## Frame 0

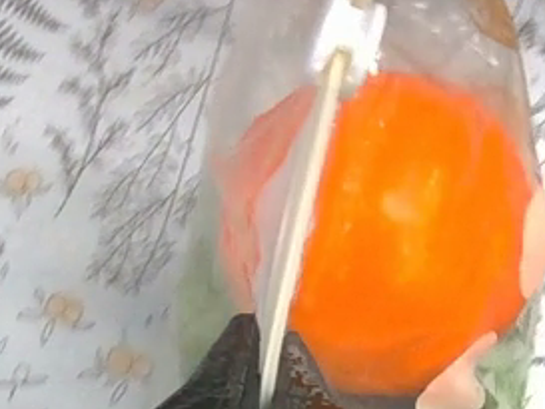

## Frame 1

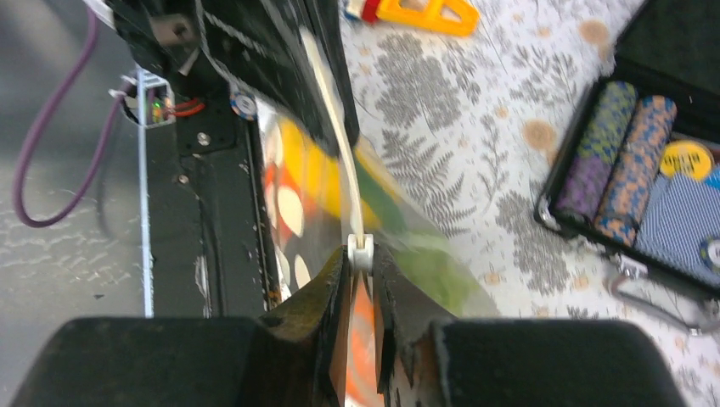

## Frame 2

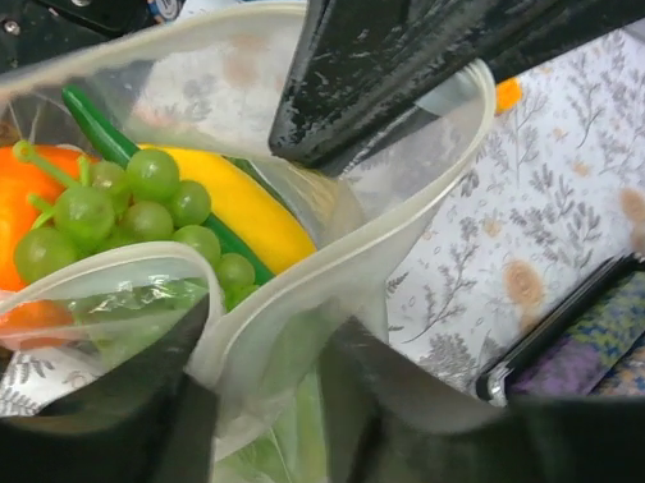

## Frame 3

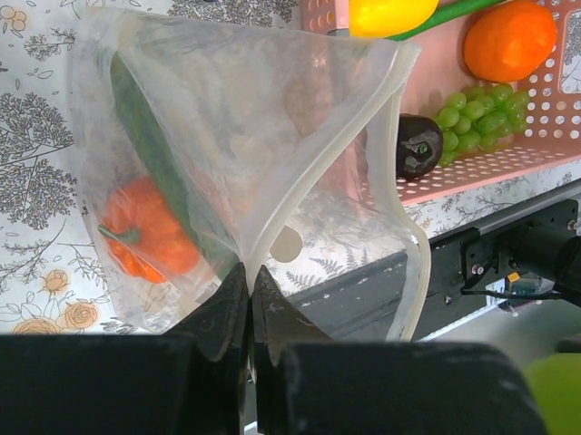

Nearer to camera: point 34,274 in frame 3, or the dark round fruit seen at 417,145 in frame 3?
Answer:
Should be point 34,274 in frame 3.
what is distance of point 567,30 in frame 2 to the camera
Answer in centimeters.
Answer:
11 cm.
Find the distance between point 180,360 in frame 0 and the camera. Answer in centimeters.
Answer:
Approximately 35 cm.
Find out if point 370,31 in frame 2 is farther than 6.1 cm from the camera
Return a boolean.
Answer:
True
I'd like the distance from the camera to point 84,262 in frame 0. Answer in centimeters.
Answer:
Estimated at 37 cm.
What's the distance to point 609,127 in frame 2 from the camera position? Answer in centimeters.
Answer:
Roughly 60 cm from the viewpoint.
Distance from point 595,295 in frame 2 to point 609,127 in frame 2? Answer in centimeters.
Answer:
It comes to 23 cm.
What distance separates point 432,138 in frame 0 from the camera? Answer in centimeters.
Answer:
Estimated at 19 cm.
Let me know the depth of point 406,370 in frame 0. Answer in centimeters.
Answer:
Point 406,370 in frame 0 sits about 19 cm away.
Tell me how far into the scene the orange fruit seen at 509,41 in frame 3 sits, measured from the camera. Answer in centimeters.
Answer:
Depth: 39 cm.
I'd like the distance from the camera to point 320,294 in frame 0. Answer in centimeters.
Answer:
18 cm.
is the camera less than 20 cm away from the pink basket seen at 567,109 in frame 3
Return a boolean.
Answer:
False
